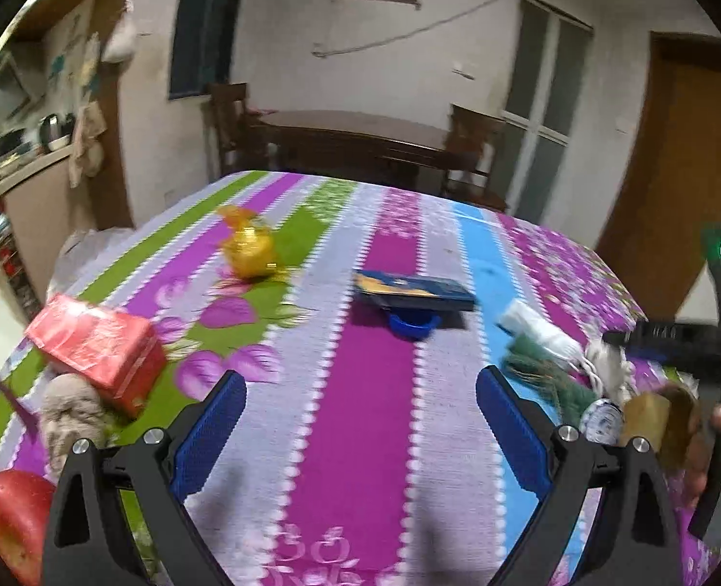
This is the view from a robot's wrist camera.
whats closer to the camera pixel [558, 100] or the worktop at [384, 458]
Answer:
The worktop at [384, 458] is nearer the lens.
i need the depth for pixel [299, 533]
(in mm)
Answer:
Somewhere near 110mm.
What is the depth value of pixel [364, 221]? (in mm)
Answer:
Close to 399mm.
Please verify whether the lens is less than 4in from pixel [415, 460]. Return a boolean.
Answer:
False
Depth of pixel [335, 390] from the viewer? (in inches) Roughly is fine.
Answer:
Roughly 7in.
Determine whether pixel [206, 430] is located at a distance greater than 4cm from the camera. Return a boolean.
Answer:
True
